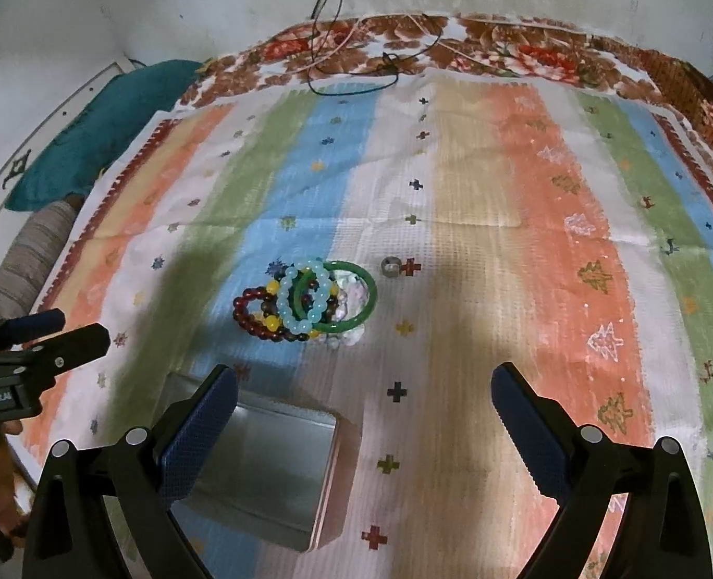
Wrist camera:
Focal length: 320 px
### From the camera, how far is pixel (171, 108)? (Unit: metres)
0.703 metres

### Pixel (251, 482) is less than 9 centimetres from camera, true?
no

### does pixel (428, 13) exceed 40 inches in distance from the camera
no

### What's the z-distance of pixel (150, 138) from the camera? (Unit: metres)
0.643 metres

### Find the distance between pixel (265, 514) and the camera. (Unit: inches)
7.9 inches

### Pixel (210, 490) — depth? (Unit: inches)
8.4 inches

